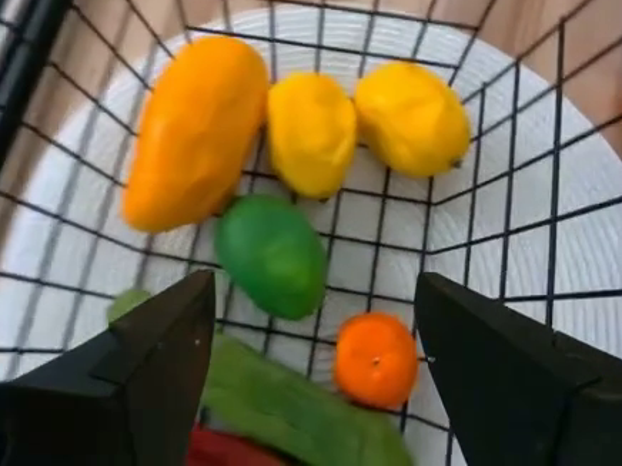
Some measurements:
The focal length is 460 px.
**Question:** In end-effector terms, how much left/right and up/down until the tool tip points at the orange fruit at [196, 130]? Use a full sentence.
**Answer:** Aligning the claw with the orange fruit at [196, 130] in the gripper's own frame takes 5.3 cm left and 1.6 cm up.

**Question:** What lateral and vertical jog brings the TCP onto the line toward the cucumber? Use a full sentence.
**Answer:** Centering the claw on the cucumber means moving it 1.1 cm left and 9.9 cm down.

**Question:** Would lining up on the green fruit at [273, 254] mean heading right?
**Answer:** No.

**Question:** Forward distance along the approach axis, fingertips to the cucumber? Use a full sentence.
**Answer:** Projected onto the approach axis, the distance from the fingertips to the cucumber comes to 6.8 cm.

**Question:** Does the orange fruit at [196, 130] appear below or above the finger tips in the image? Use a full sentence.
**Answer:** The orange fruit at [196, 130] appears above the finger tips in the image.

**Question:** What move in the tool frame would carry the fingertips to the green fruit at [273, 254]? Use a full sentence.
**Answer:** In the end effector's own frame, reaching the green fruit at [273, 254] takes a move of 1.5 cm left, 3.7 cm down and 10.2 cm forward.

